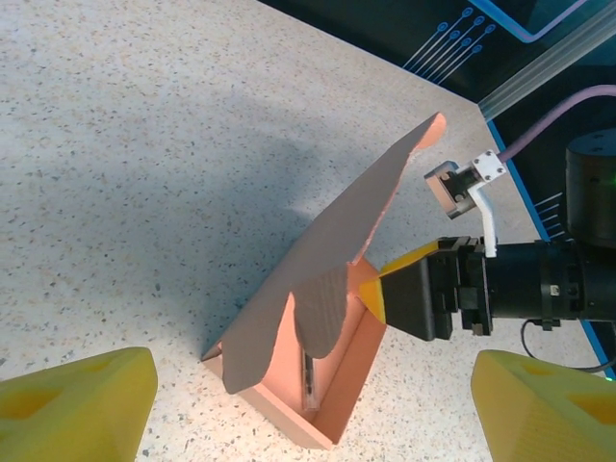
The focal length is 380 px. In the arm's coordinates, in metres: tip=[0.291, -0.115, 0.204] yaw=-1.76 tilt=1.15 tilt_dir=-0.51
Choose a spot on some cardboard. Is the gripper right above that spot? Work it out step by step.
Cardboard: at (306, 307)
Going straight down, the gripper lands at: (134, 425)
Error right in the image ≈ 0.025 m
Error up in the image ≈ 0.035 m
Image right, in the arm's axes = (cos(yaw), sin(yaw)) = (cos(-1.76), sin(-1.76)) = (-0.188, -0.982)
Image up, in the arm's axes = (-sin(yaw), cos(yaw)) = (0.982, -0.188)
Move = error right × image right + error up × image up = 0.025 × (-0.188, -0.982) + 0.035 × (0.982, -0.188) = (0.030, -0.031) m
Goal = tip + move = (0.291, -0.115) + (0.030, -0.031) = (0.321, -0.146) m
Length of the move = √(0.030² + (-0.031)²) = 0.043 m
Lined up (within 0.02 m)? 0.043 ≥ 0.02, so no
